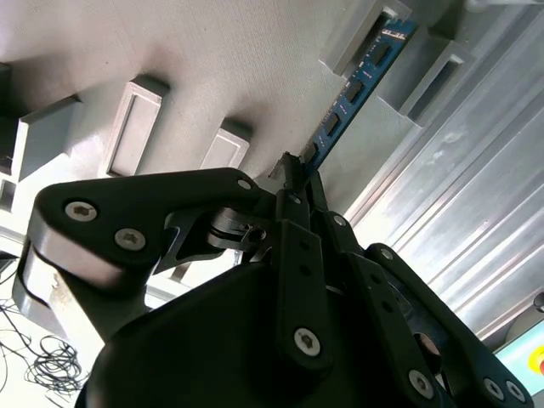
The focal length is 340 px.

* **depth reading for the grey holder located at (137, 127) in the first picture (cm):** 17
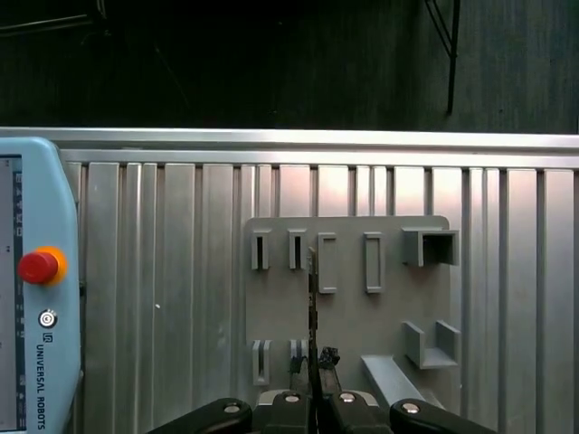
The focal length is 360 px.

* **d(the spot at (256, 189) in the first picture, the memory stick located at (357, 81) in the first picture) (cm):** 6
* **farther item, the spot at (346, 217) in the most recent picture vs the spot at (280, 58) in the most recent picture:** spot at (280, 58) in the most recent picture
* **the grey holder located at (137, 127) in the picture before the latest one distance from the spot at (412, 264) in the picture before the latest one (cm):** 20
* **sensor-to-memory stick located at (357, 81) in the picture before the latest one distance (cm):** 14
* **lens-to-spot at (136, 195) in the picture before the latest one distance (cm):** 9
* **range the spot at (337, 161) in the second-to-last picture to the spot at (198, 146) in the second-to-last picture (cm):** 8
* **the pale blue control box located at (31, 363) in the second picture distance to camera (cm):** 33
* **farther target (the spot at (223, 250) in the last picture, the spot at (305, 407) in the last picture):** spot at (223, 250) in the last picture
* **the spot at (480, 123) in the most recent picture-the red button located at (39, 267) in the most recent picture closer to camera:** red button located at (39, 267) in the most recent picture
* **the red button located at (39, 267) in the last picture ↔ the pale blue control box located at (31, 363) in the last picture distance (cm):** 10
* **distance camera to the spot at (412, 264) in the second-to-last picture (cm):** 24
